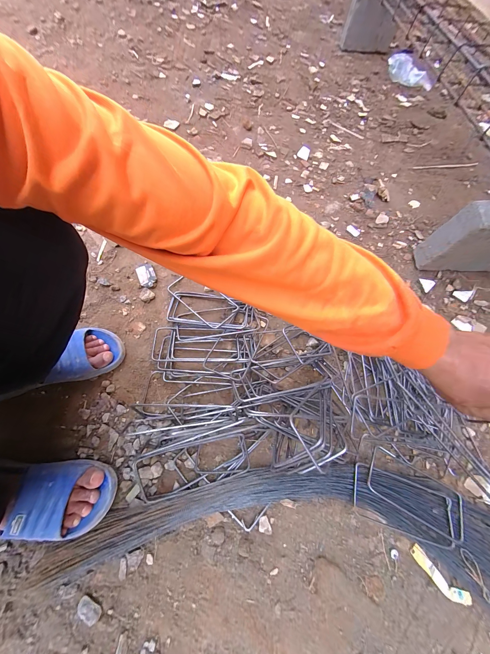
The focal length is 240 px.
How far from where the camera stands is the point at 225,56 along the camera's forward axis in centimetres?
112.7

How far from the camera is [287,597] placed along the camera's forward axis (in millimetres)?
399

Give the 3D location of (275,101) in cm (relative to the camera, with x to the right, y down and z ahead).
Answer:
(13.3, -97.8, 103.2)

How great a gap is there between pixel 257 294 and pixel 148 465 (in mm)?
429

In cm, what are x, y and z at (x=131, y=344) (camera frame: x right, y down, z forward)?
(-27.0, 4.1, 56.7)

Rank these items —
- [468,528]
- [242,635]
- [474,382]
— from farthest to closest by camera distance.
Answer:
[468,528], [242,635], [474,382]

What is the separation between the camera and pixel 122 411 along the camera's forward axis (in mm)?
501

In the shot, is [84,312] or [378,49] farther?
[378,49]

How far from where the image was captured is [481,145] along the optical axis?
0.930 m

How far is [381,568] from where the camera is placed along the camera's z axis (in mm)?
426

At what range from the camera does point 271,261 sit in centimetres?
18.9

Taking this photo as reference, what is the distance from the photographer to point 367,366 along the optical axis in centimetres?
58.6

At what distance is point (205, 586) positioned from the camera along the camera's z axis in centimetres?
39.9

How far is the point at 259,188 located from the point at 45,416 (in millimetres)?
587

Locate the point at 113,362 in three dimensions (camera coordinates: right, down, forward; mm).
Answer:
(-291, 78, 524)

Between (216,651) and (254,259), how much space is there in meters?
0.593

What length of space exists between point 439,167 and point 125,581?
1.483m

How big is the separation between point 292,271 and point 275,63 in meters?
1.548

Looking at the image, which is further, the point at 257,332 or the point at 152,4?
the point at 152,4

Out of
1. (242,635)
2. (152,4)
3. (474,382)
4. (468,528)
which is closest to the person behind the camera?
(474,382)

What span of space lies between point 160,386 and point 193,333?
0.141m

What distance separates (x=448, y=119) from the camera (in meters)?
0.988

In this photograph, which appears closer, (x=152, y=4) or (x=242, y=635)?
(x=242, y=635)
